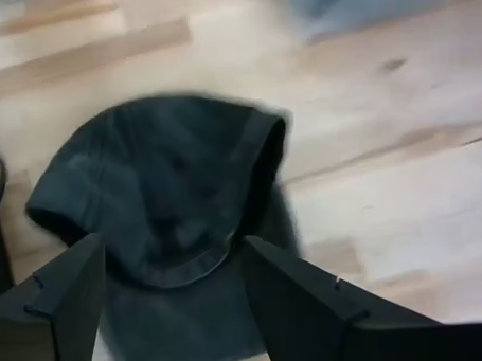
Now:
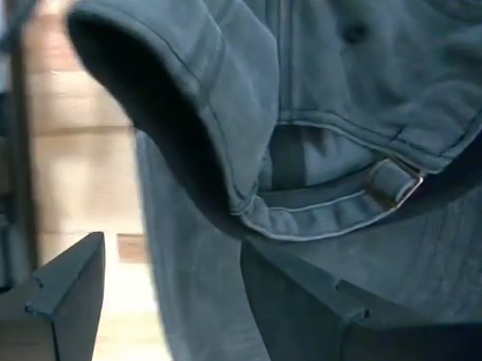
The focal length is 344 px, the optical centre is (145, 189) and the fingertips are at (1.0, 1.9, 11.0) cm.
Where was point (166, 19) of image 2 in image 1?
[69, 201]
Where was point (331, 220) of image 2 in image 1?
[199, 268]
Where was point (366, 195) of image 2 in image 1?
[214, 248]
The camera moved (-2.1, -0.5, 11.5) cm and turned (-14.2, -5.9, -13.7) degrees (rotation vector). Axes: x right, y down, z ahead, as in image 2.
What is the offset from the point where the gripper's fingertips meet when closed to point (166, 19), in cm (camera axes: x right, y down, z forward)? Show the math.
Match in image 1: (69, 201)
Lens distortion: small
Corrected for the turn = (69, 201) rotated by (14.2, 5.9, 13.7) degrees = (113, 101)
Disparity in y = 101 − 19 = 82 px
Pixels from centre = 101 − 189 = -88 px
Depth = (focal length × move down − pixels from centre × move ahead) / disparity = (344 × (-0.5) − (-88) × 11.5) / 82 = (-172 − (-1012)) / 82 = 840 / 82 = 10.2 cm
Right of the camera = (x − centre x) × depth / focal length = (166 − 145) × 10.2 / 344 = 0.6 cm
Down from the camera = (y − centre y) × depth / focal length = (19 − 189) × 10.2 / 344 = -5.0 cm
Offset = (right, down, depth) − fingertips = (0.6, -5.0, 10.2) − (1.0, 1.9, 11.0) = (-0.4, -6.9, -0.8) cm
Between the fingers? no
